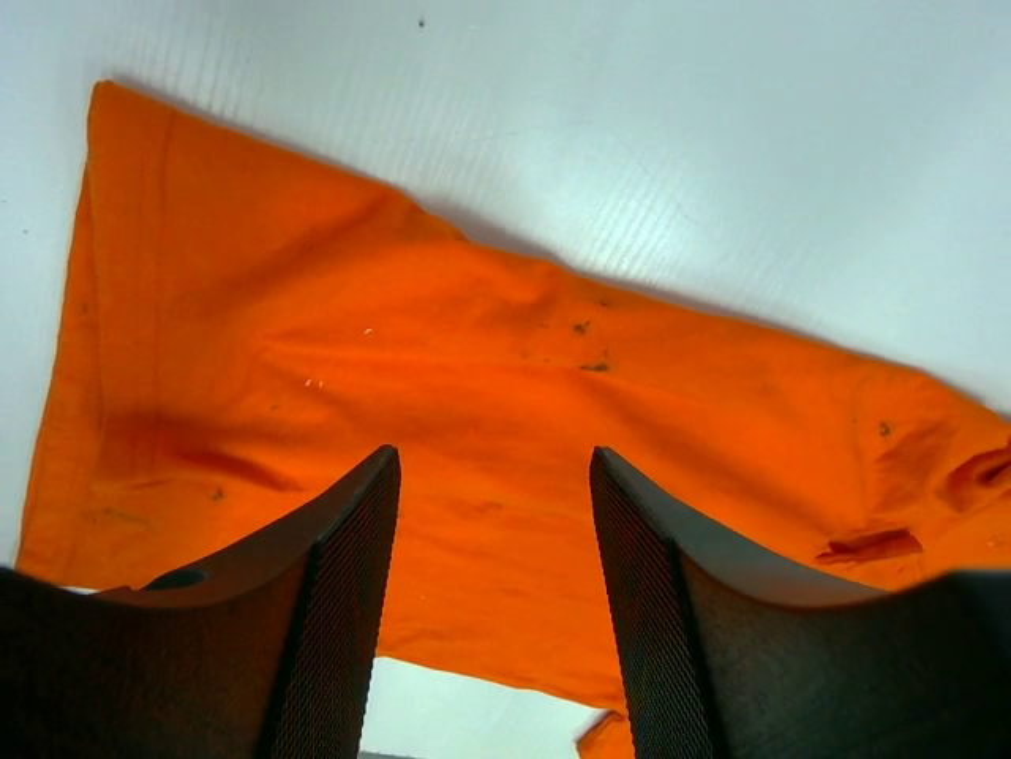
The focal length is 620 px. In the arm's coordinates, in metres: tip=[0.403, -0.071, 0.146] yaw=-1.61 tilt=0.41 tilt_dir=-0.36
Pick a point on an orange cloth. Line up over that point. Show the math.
Orange cloth: at (275, 320)
Spot straight below the gripper: (455, 291)
Offset right in the image ≈ -0.074 m
Offset up in the image ≈ -0.012 m
Image right, in the arm's axes = (cos(yaw), sin(yaw)) = (cos(-1.61), sin(-1.61)) = (-0.039, -0.999)
Image up, in the arm's axes = (-sin(yaw), cos(yaw)) = (0.999, -0.039)
Move = offset right × image right + offset up × image up = -0.074 × (-0.039, -0.999) + (-0.012) × (0.999, -0.039) = (-0.009, 0.074) m
Target = tip + move = (0.403, -0.071) + (-0.009, 0.074) = (0.394, 0.003) m
Length of the move = √((-0.009)² + 0.074²) = 0.075 m
Lined up before the move (within 0.02 m)? 0.075 ≥ 0.02, so no
